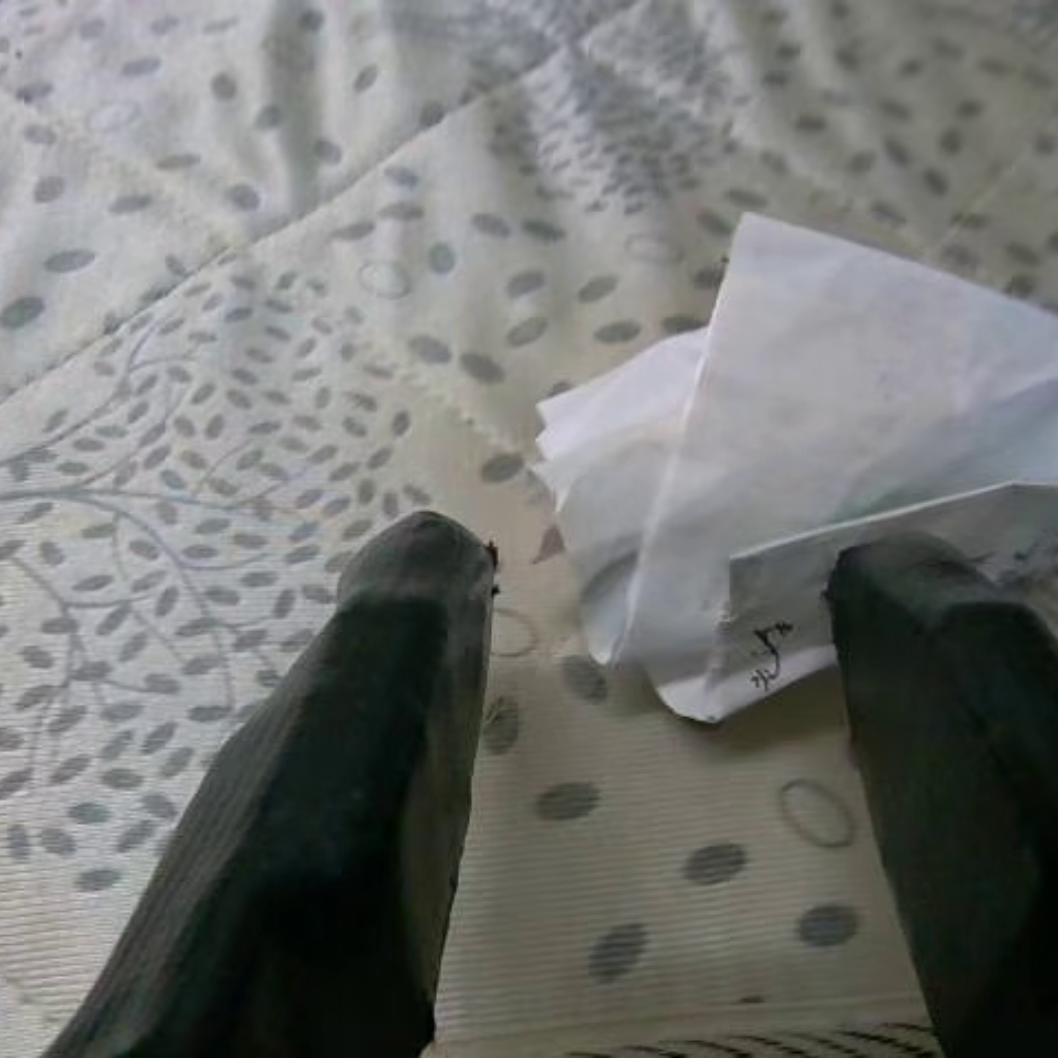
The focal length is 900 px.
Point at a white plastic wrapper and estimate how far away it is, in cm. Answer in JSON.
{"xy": [865, 395], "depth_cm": 11.2}
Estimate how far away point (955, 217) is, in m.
0.195
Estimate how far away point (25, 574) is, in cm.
12.8
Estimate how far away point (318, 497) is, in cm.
14.0
